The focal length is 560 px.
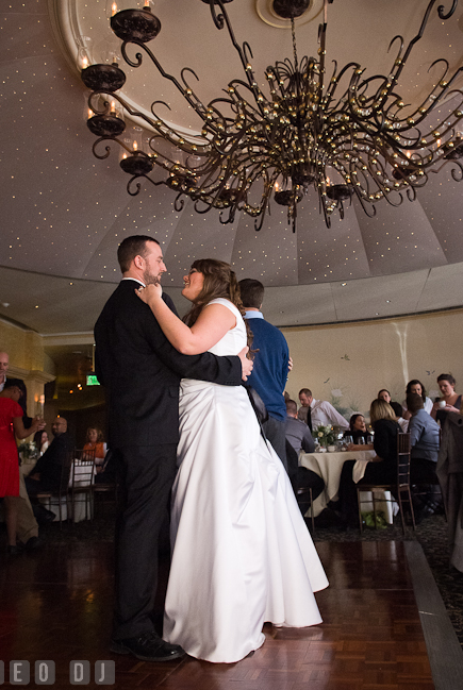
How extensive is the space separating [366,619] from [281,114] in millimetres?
3061

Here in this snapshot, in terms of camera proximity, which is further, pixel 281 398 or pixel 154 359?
pixel 281 398

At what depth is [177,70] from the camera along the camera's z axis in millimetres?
5165

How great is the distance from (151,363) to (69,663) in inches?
43.7

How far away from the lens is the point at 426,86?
541 cm

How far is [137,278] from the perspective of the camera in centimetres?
233

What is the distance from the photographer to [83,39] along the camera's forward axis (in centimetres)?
340

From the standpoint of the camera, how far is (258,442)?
2.30m

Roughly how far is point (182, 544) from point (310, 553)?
873 millimetres

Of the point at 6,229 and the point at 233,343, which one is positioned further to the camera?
the point at 6,229

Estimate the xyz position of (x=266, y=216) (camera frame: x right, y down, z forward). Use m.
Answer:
(0.51, -1.87, 8.03)

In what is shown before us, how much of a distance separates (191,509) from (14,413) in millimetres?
3323

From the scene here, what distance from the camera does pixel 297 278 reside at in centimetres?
915

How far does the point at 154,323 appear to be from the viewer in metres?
2.17

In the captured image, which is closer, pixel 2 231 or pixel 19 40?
pixel 19 40

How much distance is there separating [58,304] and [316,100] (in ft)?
23.8

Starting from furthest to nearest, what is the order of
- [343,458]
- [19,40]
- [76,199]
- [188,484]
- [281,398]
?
[76,199] → [343,458] → [19,40] → [281,398] → [188,484]

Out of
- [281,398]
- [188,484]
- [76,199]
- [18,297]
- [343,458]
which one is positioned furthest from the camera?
[18,297]

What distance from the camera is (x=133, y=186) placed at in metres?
6.98

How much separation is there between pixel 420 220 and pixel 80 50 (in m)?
5.86

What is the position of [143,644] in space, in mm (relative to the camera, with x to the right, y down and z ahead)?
(-312, 1059, 1987)

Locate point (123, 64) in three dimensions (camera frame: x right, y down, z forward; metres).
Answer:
(-0.96, -2.52, 4.93)

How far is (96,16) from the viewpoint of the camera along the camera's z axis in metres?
4.23
